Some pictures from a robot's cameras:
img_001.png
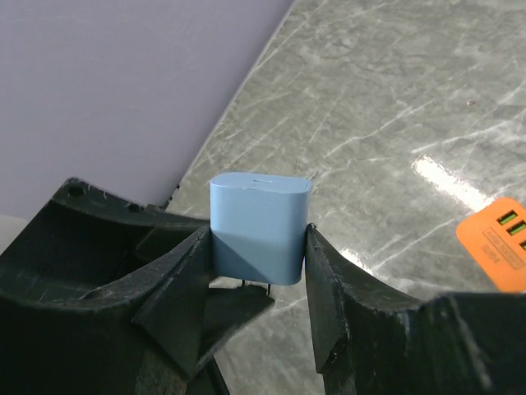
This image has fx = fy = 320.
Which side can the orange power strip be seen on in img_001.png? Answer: Right
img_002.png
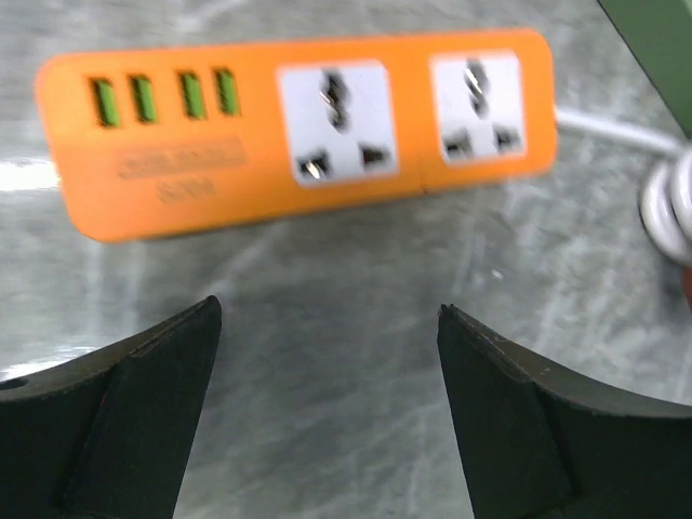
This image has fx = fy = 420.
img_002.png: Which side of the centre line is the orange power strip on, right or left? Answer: Left
